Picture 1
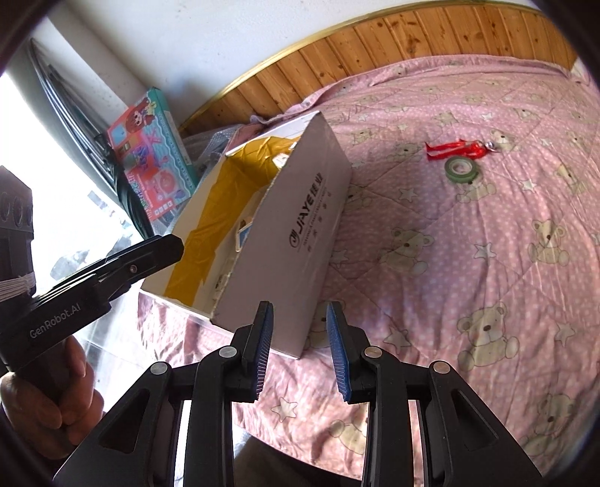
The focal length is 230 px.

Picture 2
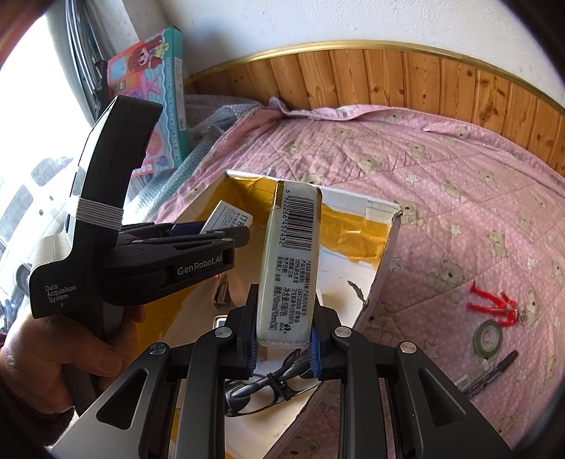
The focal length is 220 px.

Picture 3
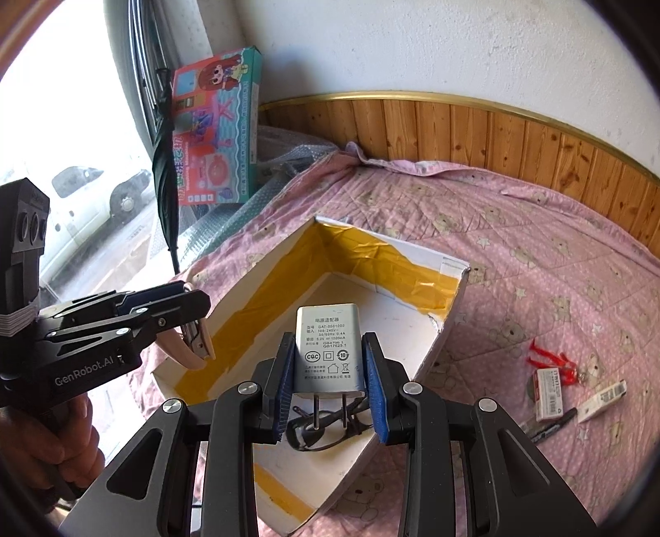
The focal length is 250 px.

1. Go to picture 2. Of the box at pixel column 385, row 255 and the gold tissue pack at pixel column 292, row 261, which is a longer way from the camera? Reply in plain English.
My answer is the box.
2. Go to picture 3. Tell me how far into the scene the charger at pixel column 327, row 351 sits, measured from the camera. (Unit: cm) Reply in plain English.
Its depth is about 10.5 cm.
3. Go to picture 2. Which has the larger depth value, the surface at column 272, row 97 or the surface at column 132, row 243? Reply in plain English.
The surface at column 272, row 97, it's more distant.
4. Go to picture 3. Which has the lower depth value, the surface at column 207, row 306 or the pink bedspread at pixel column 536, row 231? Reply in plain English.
The surface at column 207, row 306 is closest.
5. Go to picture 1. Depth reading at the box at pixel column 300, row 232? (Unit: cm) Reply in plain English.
Roughly 23.6 cm.
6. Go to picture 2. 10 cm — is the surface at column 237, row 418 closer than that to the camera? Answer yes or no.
No.
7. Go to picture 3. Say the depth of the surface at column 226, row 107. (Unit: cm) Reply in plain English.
56.3 cm.
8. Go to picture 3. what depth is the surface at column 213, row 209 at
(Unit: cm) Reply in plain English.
About 73.4 cm from the camera.
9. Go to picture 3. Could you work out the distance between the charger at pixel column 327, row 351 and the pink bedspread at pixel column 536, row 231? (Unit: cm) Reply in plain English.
Roughly 54.5 cm in a straight line.
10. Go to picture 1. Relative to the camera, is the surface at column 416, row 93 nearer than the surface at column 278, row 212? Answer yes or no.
No.
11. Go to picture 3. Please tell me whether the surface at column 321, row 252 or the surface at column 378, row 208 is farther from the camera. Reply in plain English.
The surface at column 378, row 208 sits farther back.
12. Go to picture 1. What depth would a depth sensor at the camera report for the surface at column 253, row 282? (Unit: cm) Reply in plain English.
I'd say 18.2 cm.
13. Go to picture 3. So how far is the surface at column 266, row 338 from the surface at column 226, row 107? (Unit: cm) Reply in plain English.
They're about 63.1 cm apart.
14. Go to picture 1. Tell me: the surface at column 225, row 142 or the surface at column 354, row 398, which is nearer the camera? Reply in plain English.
The surface at column 354, row 398, I think.
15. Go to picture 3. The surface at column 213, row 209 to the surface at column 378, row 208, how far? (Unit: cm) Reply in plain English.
Roughly 52.5 cm.
